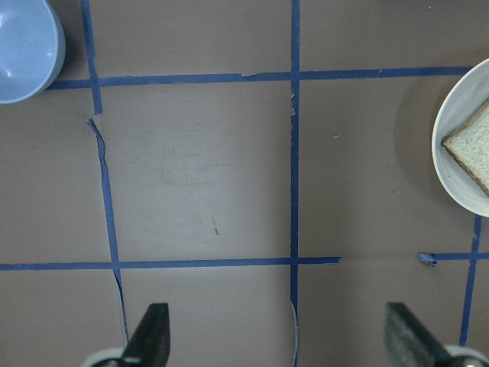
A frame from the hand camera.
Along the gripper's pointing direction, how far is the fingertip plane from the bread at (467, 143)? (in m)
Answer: About 0.272 meters, forward only.
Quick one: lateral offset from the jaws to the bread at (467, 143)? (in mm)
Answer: 248 millimeters to the right.
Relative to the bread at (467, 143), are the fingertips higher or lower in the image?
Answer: In the image, the fingertips appear lower than the bread at (467, 143).
